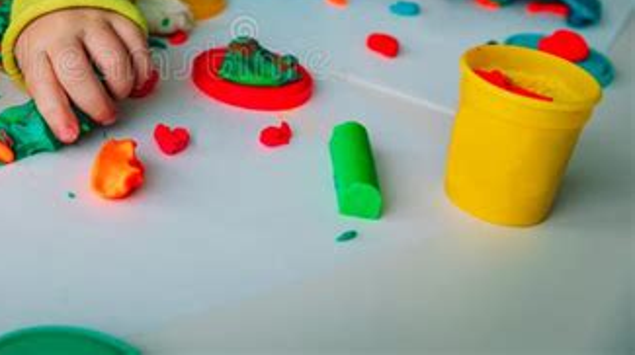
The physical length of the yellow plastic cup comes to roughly 0.08 m.
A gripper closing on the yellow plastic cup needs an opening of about 0.05 m.
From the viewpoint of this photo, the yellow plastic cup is 0.63 m away.
